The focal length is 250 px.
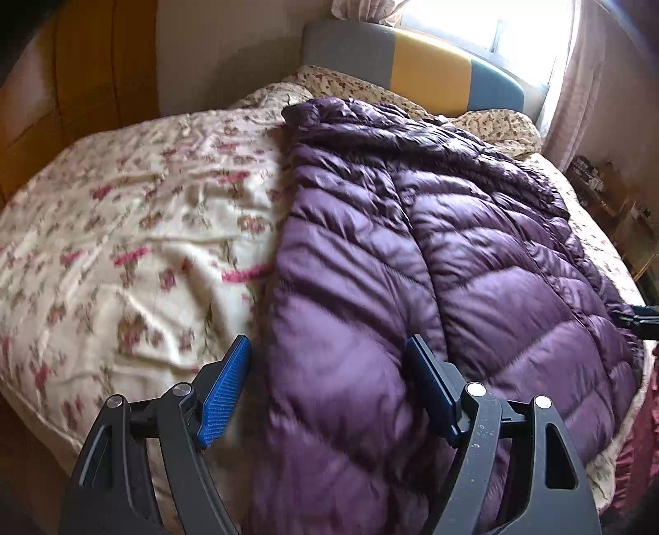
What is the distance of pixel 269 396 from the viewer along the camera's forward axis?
0.089 meters

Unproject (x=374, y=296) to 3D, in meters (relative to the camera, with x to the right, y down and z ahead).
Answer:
(0.023, 0.011, 0.126)

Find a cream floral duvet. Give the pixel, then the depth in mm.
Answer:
(124, 231), 168 mm

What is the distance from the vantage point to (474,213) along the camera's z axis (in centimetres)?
19.4

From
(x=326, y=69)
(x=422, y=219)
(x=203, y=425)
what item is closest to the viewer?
(x=203, y=425)

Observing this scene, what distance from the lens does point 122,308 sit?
0.120 metres

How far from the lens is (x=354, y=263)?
0.453ft

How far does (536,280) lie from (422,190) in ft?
0.418

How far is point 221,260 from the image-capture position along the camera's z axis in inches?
6.12

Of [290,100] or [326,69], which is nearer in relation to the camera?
[290,100]

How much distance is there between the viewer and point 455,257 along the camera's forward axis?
15.2 cm

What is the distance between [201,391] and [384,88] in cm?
114.2

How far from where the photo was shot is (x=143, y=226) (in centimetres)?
17.4

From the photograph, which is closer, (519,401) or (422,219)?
(519,401)

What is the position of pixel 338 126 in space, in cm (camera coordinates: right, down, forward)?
(1.1, -17.6, 26.4)

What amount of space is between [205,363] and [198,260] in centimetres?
7.2

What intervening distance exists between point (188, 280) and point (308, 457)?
0.122 meters

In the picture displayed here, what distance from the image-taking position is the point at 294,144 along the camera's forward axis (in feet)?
0.832
